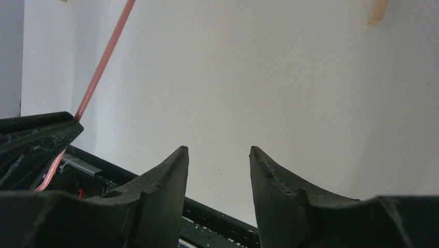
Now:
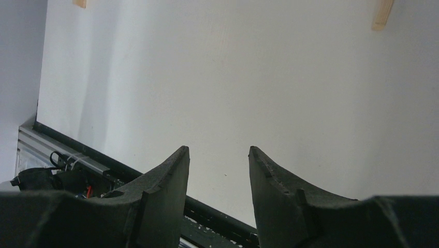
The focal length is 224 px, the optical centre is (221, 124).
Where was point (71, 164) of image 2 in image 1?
[60, 166]
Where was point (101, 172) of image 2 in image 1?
[92, 174]
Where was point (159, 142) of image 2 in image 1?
[152, 142]
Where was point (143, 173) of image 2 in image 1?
[139, 173]
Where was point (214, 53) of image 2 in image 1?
[206, 49]
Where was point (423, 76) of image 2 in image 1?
[418, 71]
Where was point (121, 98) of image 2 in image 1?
[110, 97]
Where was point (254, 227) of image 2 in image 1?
[252, 225]
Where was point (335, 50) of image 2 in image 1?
[330, 46]
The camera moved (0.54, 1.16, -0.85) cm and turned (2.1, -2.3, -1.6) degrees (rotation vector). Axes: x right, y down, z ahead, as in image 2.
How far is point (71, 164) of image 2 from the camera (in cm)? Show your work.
Same point in image 1: (60, 166)
Lens distortion: small
Without the rotation = (60, 166) rotated by (-2.1, 2.3, 1.6) degrees = (71, 169)
Parallax in y = 169 − 164 = 5 px, too small to triangulate
Depth by eye ≈ 54.9 cm
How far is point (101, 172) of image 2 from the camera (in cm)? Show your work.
Same point in image 1: (92, 174)
Lens distortion: small
Without the rotation = (92, 174) rotated by (-2.1, 2.3, 1.6) degrees = (101, 178)
Parallax in y = 178 − 172 = 6 px, too small to triangulate
Depth by eye ≈ 51.5 cm
